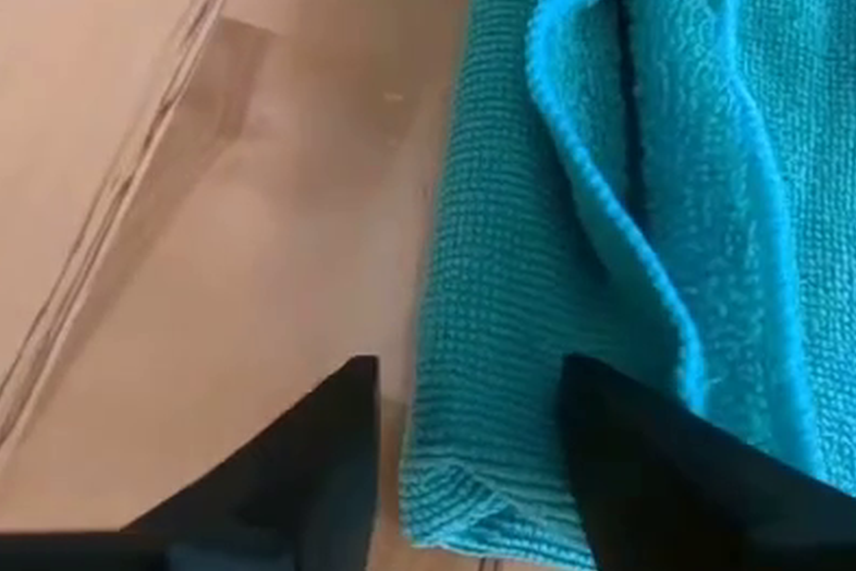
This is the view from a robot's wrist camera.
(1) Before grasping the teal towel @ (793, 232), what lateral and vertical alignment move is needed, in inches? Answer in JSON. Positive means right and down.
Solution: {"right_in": 2.4, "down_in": -0.6}
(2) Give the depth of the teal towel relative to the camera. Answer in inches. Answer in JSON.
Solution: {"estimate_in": 5.1}
